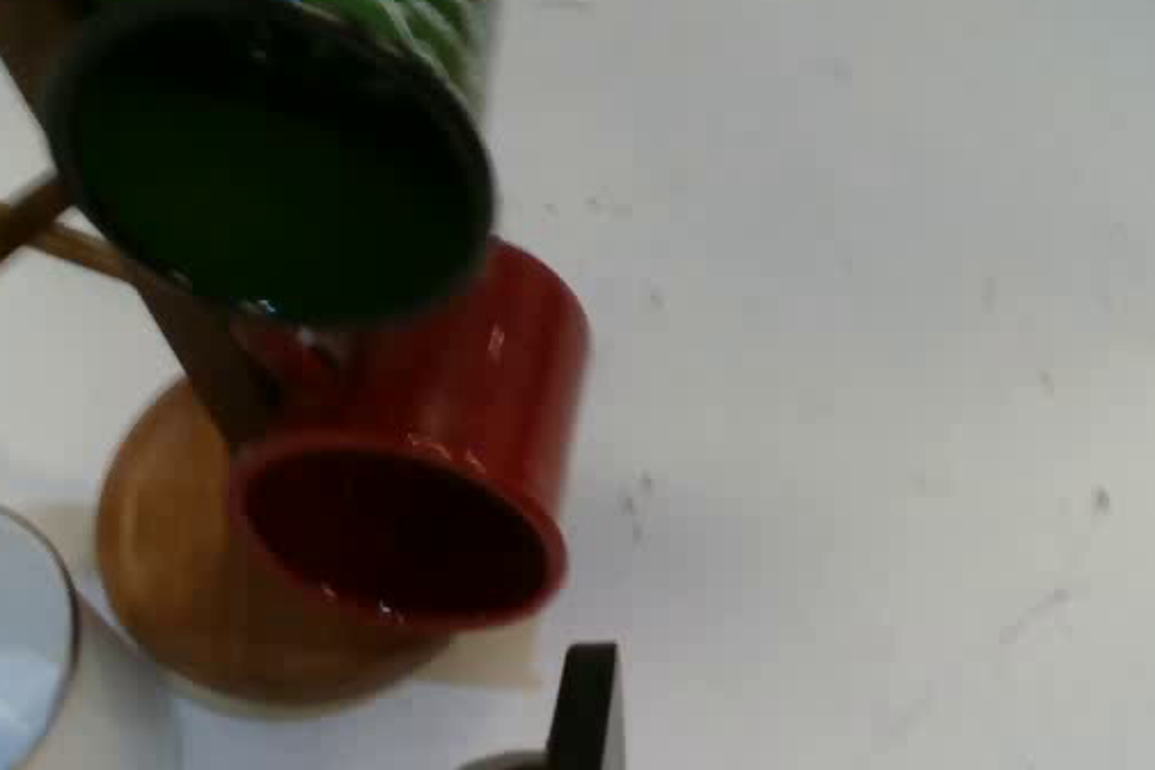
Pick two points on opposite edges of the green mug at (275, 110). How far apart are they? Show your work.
Actual span: about 8.5 cm
Edge pixels: (40, 110), (480, 110)
Span in pixels = 480 - 40 = 440 px
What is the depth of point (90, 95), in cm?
27.4
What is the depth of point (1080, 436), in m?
0.508
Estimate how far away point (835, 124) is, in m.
0.598
